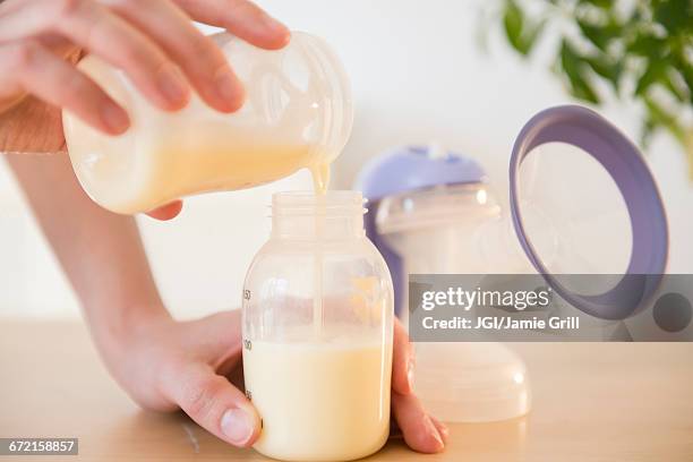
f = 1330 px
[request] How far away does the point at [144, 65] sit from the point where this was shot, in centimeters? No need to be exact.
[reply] ~47 centimeters
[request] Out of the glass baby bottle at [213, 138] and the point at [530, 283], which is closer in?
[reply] the glass baby bottle at [213, 138]
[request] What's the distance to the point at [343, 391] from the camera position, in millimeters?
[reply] ~550 millimeters
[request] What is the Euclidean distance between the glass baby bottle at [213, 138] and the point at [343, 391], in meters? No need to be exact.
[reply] ~0.12 meters
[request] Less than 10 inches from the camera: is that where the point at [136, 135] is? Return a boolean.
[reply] false
